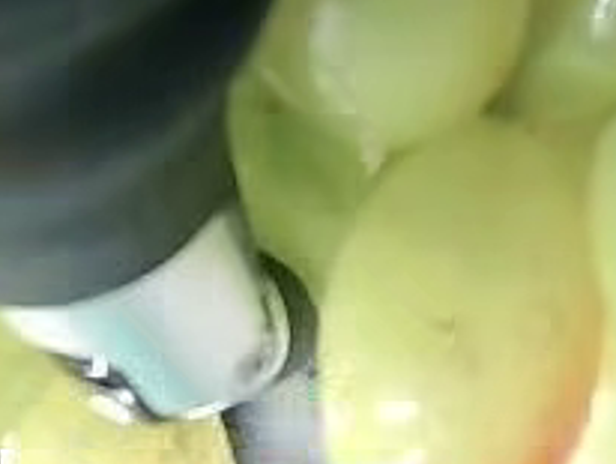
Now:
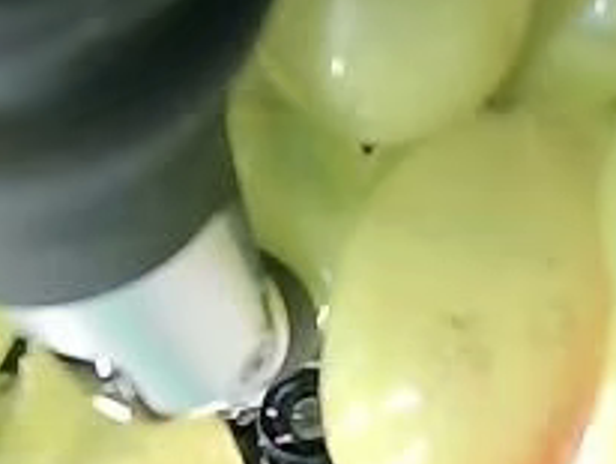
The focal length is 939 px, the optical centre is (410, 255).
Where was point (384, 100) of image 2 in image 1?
moved
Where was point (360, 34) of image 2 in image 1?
moved
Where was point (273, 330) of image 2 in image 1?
on the gripper
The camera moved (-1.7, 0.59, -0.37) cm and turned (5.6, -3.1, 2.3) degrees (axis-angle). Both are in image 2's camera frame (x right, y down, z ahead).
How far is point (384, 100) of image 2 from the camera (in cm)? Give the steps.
In image 1: it moved, so can't triangulate
Depth: about 8.7 cm
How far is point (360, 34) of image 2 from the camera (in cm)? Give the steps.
In image 1: it moved, so can't triangulate
Depth: about 8.3 cm
